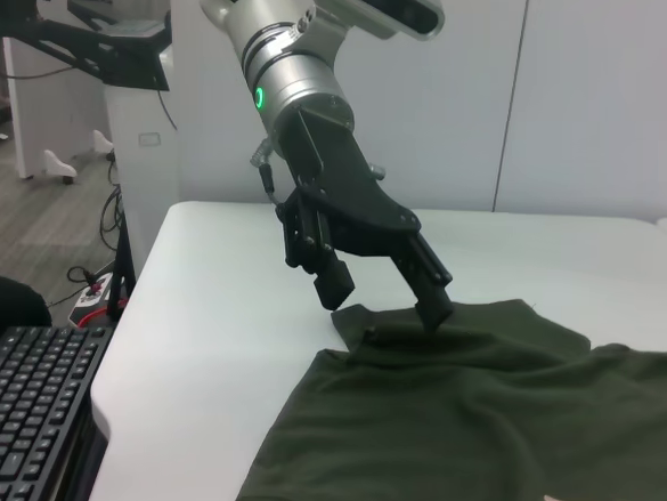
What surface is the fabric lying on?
A white tabletop

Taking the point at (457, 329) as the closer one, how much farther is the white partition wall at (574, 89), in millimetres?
Looks like 269mm.

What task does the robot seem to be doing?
Handling or folding cloth

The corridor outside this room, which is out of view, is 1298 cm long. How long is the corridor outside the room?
1298 cm

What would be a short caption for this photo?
Robot gripper above dark green fabric

